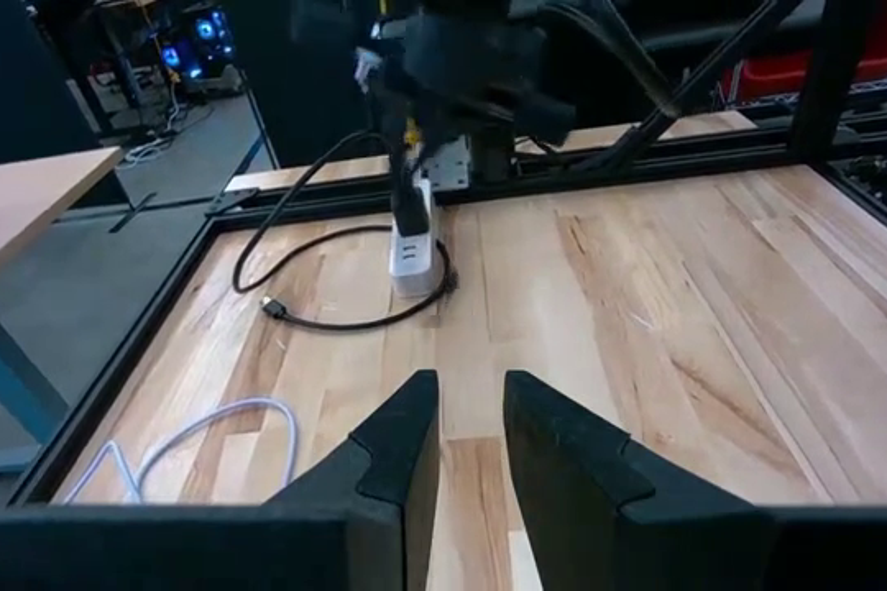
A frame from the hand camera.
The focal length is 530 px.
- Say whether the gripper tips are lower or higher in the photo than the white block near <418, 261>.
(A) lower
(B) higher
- A
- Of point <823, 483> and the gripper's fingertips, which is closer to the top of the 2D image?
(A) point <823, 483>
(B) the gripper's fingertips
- B
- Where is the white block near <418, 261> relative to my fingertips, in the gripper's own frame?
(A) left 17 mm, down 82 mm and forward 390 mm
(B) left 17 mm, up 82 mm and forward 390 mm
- A
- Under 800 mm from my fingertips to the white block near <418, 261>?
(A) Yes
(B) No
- A
